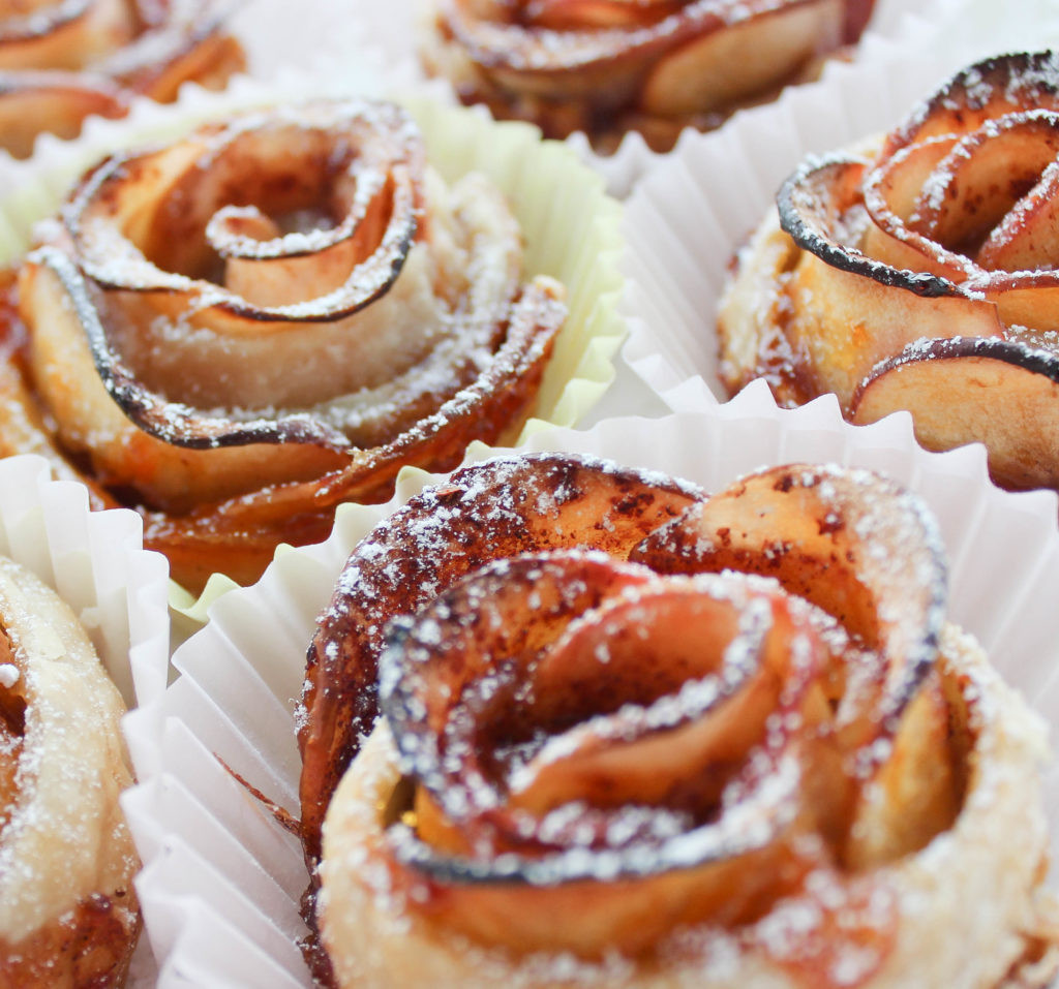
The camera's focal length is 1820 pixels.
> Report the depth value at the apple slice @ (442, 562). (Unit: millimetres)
167 mm.
